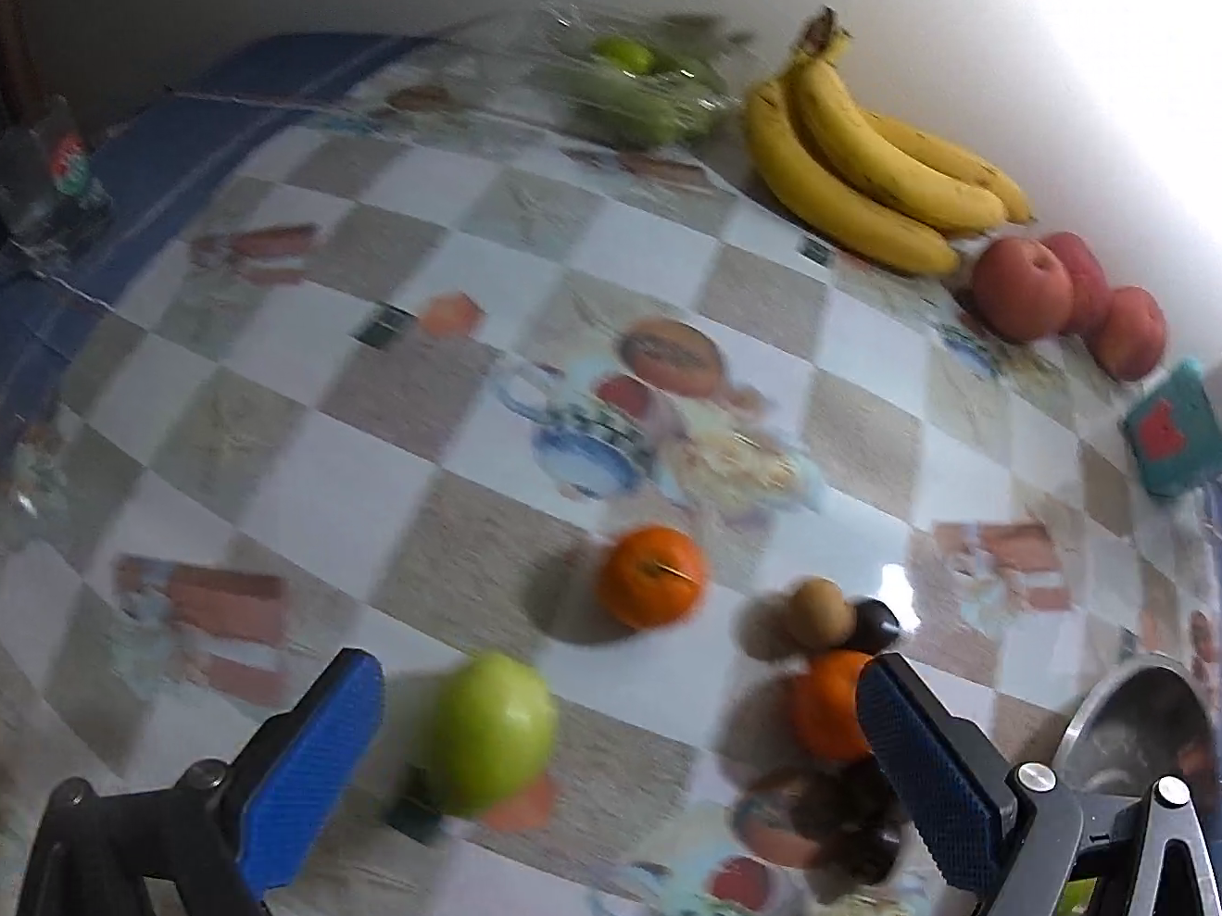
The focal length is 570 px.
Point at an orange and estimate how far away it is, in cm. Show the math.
Location: (652, 577)
Edges: (597, 577), (708, 577)
Size in the image = 708 - 597 = 111 px
Real size ≈ 3.7 cm
Depth = focal length · real size / size in the image = 570 · 3.7 / 111 = 19.0 cm
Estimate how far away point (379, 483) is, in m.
0.212
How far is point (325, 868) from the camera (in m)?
0.147
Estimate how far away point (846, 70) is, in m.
0.321
